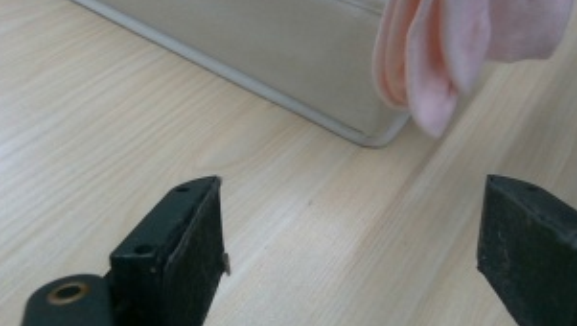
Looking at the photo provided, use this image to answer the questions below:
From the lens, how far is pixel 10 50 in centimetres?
33.3

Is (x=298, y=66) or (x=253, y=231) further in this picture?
(x=298, y=66)

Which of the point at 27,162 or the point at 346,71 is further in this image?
the point at 27,162

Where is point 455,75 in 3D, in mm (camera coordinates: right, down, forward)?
(69, -36, 168)

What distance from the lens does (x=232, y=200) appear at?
24.6 centimetres

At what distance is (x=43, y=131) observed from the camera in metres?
0.280

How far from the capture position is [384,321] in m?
0.201

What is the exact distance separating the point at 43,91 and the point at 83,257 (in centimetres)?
14.4

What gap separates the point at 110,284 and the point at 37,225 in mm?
193

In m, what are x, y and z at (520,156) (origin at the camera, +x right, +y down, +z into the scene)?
(0.155, -0.005, 0.266)

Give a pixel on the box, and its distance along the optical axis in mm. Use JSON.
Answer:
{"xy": [229, 20], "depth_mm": 271}

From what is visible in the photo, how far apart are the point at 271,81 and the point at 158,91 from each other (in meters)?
0.083

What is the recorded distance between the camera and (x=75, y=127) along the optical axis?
282 millimetres

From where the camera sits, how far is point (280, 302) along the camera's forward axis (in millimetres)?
207

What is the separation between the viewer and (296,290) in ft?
0.692

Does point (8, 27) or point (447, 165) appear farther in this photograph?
point (8, 27)

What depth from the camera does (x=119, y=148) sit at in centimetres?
27.0

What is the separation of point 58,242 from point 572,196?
29.9 cm
